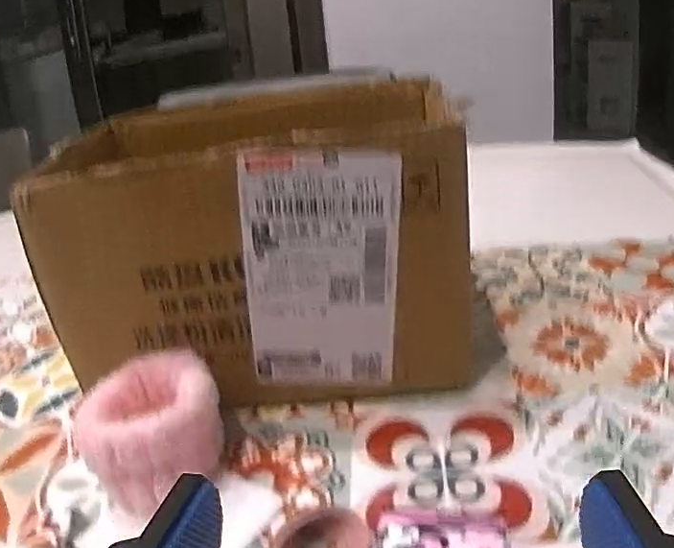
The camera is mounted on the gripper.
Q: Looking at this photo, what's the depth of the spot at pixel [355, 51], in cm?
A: 143.1 centimetres
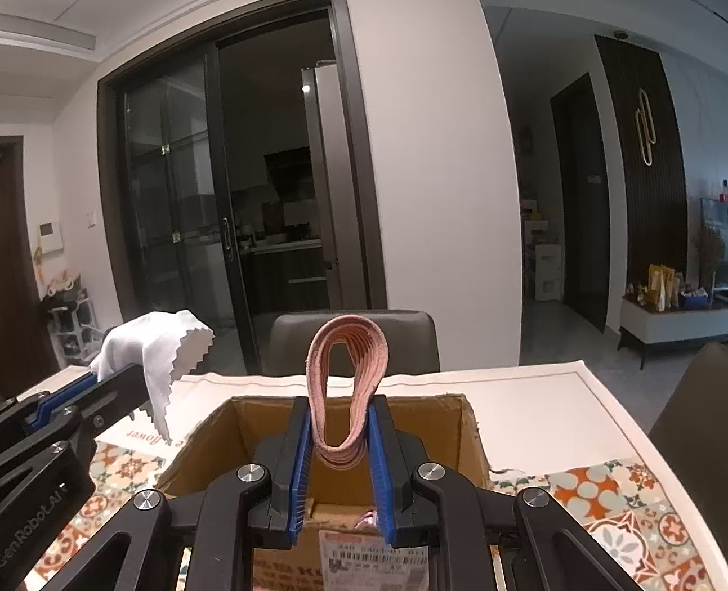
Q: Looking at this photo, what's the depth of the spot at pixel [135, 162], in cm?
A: 156.8 centimetres
